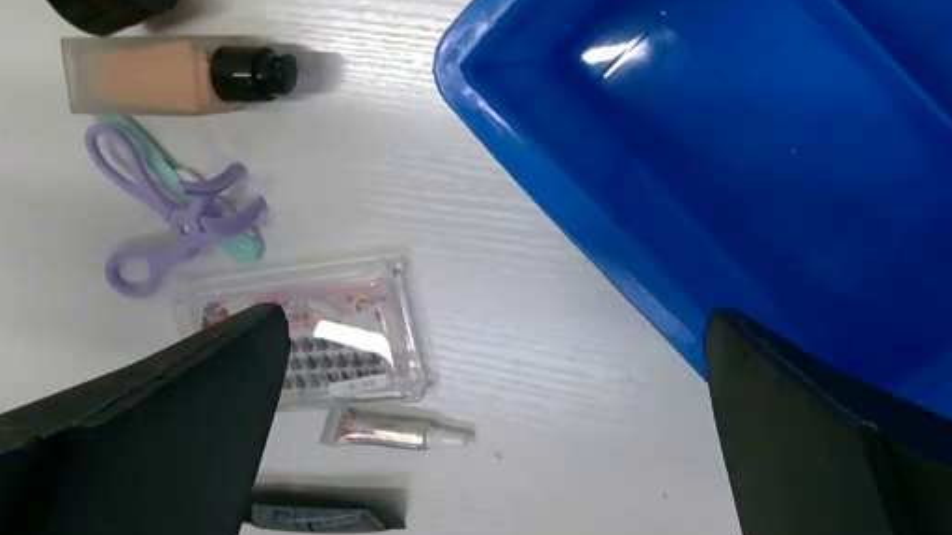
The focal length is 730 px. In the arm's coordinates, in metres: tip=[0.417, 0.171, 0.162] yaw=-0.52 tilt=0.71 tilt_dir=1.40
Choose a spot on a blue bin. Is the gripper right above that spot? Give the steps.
Blue bin: at (785, 64)
Going straight down, the gripper lands at: (612, 204)
Error right in the picture: about 0.059 m
Error up in the picture: about 0.054 m
Picture right, in the arm's axes = (cos(yaw), sin(yaw)) = (cos(-0.52), sin(-0.52)) = (0.868, -0.497)
Picture up, in the arm's axes = (-sin(yaw), cos(yaw)) = (0.497, 0.868)
Move = error right * picture right + error up * picture up = 0.059 * (0.868, -0.497) + 0.054 * (0.497, 0.868) = (0.078, 0.018) m
Target = tip + move = (0.417, 0.171) + (0.078, 0.018) = (0.495, 0.189) m
Distance to move = sqrt(0.078^2 + 0.018^2) = 0.080 m
Lined up (within 0.02 m)? 0.080 >= 0.02, so no
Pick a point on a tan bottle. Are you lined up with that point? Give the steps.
Tan bottle: at (118, 75)
Going straight down, the gripper lands at: (612, 204)
Error right in the picture: about -0.197 m
Error up in the picture: about 0.048 m
Picture right, in the arm's axes = (cos(yaw), sin(yaw)) = (cos(-0.52), sin(-0.52)) = (0.868, -0.497)
Picture up, in the arm's axes = (-sin(yaw), cos(yaw)) = (0.497, 0.868)
Move = error right * picture right + error up * picture up = -0.197 * (0.868, -0.497) + 0.048 * (0.497, 0.868) = (-0.147, 0.140) m
Target = tip + move = (0.417, 0.171) + (-0.147, 0.140) = (0.270, 0.311) m
Distance to move = sqrt((-0.147)^2 + 0.140^2) = 0.203 m
Lined up (within 0.02 m)? 0.203 >= 0.02, so no
